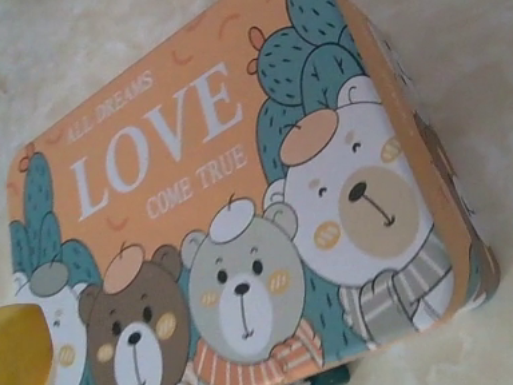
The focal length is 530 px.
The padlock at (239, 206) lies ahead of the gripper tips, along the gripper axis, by 72 mm.
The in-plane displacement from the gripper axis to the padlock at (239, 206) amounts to 21 mm left and 22 mm down.
